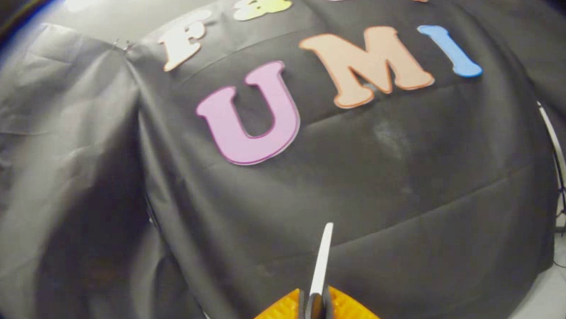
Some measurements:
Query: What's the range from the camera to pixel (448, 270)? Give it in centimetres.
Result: 48.8 cm
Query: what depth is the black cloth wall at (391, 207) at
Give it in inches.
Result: 22.8 in
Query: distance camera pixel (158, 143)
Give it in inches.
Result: 28.9 in
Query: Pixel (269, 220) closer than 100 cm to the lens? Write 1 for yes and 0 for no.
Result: 1
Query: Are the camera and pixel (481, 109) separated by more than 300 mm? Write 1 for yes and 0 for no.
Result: 1
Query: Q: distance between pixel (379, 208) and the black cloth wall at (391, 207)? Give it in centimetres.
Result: 3.7 cm
